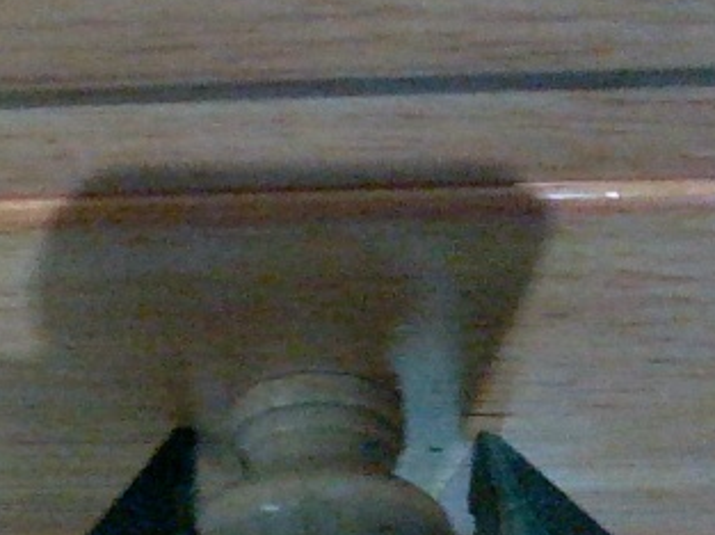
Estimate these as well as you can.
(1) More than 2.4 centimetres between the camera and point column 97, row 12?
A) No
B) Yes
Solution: B
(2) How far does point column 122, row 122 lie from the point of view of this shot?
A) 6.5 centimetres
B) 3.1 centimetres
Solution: A
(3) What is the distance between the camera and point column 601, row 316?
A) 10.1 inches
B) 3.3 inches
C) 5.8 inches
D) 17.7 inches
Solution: B
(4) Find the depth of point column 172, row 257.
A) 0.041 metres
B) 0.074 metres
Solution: B
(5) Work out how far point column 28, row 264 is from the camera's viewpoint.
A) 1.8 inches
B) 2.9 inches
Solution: B
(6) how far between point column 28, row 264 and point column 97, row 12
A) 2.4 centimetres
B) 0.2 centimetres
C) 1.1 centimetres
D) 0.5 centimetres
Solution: A
